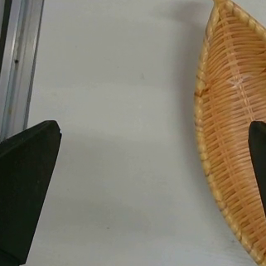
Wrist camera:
To center on the orange leaf-shaped woven plate at pixel x=251, y=105, the arm must translate right.
The orange leaf-shaped woven plate at pixel x=251, y=105 has a depth from the camera of 10.9 inches.
